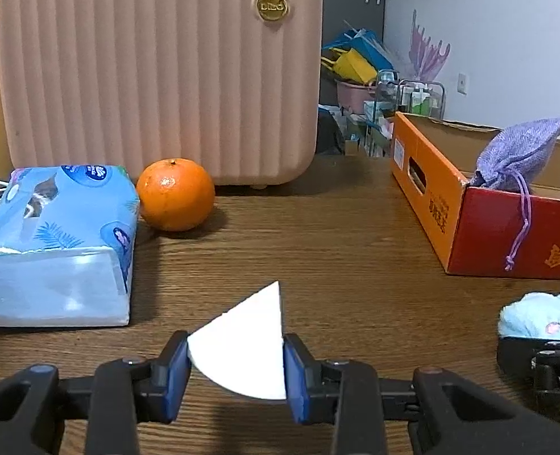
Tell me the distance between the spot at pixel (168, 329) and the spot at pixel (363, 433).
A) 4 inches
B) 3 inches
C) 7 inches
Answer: C
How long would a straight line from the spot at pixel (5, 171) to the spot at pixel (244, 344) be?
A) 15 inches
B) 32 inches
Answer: A
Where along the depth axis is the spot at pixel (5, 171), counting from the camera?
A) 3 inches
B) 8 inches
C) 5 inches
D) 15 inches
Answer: D
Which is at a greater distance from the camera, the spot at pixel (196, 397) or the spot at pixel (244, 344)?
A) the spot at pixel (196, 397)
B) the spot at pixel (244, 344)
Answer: A
